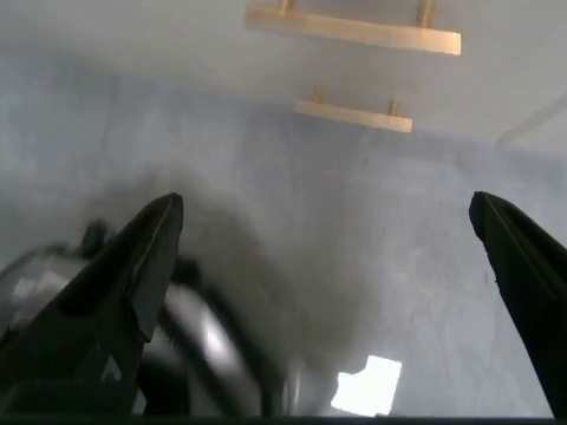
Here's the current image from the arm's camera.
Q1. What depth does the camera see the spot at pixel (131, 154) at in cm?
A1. 74.6 centimetres

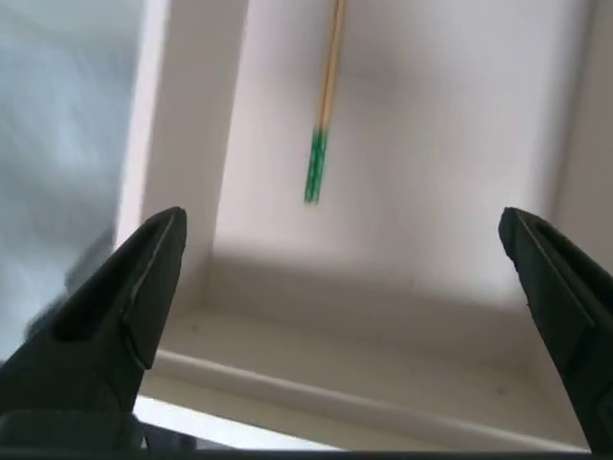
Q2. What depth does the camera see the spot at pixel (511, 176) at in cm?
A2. 40.6 centimetres

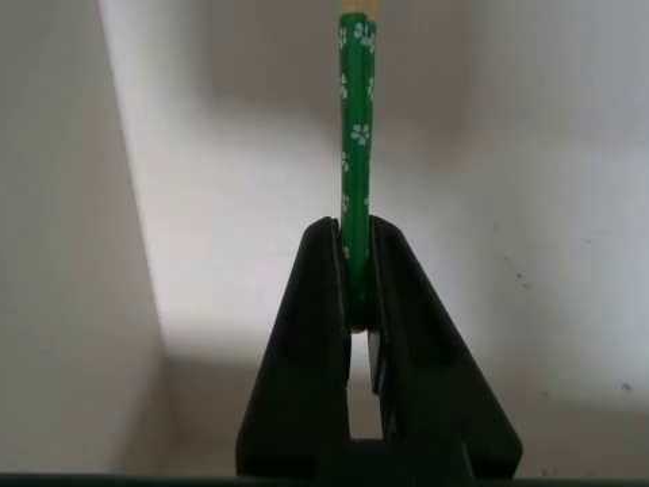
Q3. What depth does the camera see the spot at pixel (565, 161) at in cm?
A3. 16.6 centimetres

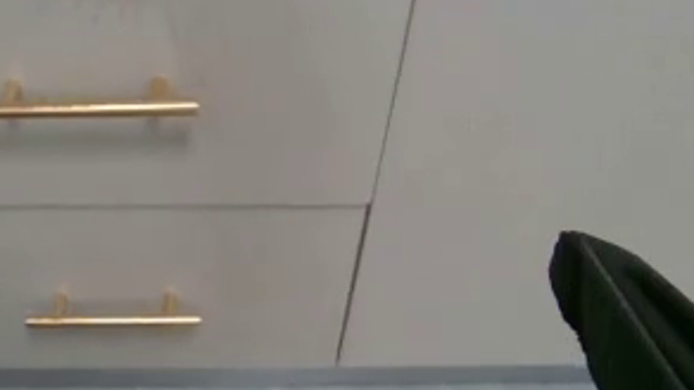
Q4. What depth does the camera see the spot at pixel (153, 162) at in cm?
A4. 56.8 centimetres

